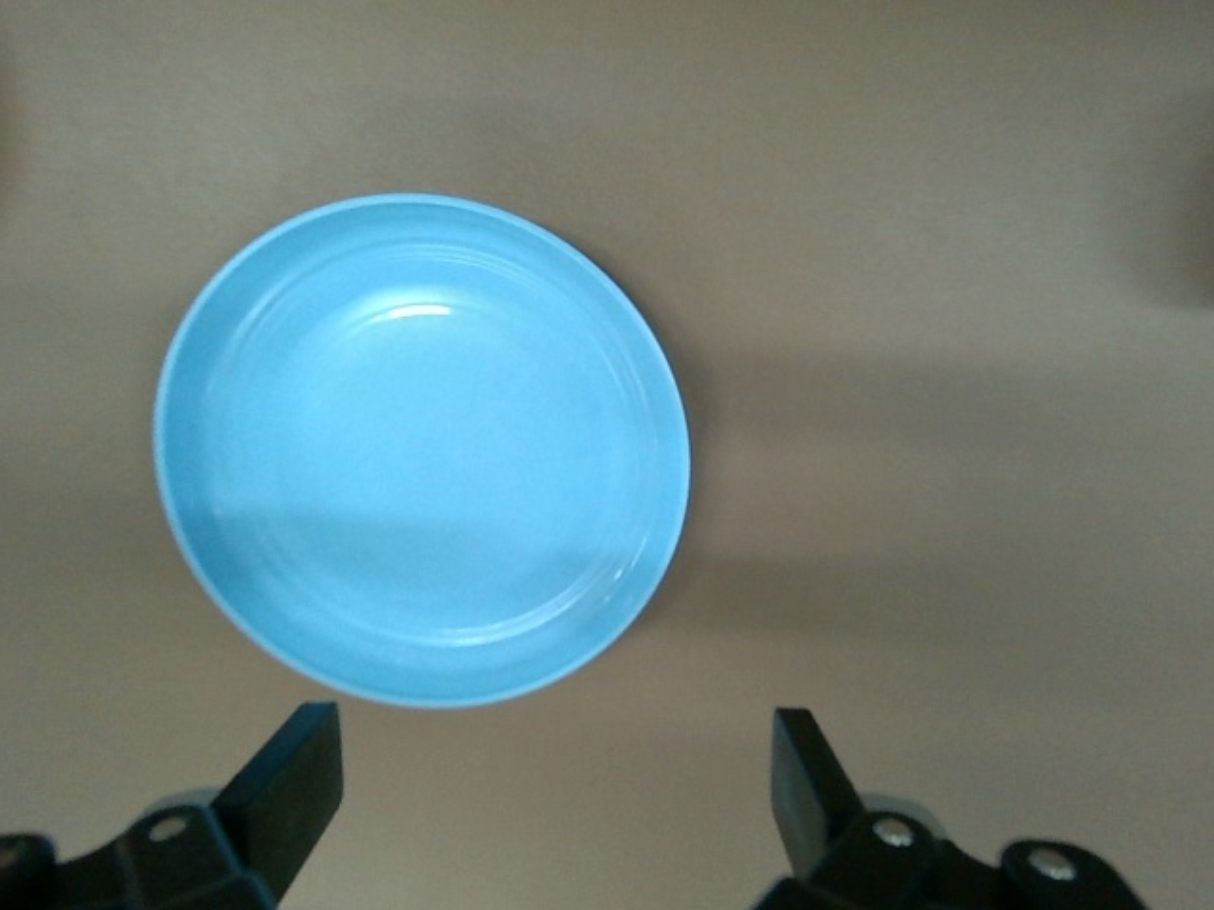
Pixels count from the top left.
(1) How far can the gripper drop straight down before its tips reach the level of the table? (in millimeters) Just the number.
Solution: 144
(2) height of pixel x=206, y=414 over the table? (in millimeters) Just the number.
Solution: 15
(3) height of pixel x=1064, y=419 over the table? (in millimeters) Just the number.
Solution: 0
